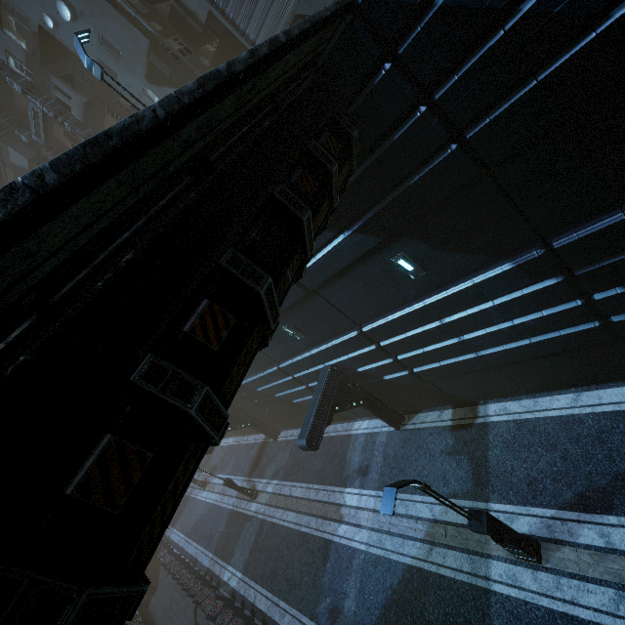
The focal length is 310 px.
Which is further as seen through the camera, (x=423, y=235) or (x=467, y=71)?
(x=423, y=235)

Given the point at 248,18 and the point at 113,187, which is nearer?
the point at 113,187

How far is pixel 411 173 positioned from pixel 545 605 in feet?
36.5

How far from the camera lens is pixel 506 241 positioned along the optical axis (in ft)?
23.8

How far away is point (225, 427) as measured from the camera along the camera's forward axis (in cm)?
308

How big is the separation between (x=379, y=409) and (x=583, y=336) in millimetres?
8536

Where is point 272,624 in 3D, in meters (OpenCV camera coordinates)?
(-1.78, 14.06, 14.08)

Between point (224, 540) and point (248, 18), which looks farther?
point (224, 540)

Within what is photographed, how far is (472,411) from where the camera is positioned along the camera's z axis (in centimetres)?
1265

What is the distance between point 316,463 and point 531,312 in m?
14.6

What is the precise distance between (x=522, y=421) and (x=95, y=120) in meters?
34.2

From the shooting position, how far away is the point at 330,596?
41.6ft

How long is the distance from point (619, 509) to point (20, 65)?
38.8m

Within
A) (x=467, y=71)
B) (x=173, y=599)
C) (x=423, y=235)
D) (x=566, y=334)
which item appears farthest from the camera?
(x=173, y=599)

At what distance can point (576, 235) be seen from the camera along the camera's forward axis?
256 inches

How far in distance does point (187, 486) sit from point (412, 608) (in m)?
11.6

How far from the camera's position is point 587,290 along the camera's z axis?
7316 millimetres

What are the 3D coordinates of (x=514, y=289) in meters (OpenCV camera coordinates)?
(5.16, -0.59, 8.00)

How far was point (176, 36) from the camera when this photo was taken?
19.6m

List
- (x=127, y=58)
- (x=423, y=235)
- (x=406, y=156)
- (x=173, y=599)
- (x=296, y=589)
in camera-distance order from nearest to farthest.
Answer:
(x=406, y=156)
(x=423, y=235)
(x=296, y=589)
(x=127, y=58)
(x=173, y=599)

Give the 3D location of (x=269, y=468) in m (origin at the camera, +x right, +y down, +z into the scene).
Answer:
(-3.12, 11.19, 22.45)

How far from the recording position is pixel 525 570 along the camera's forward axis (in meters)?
8.58

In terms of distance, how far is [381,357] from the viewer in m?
12.1
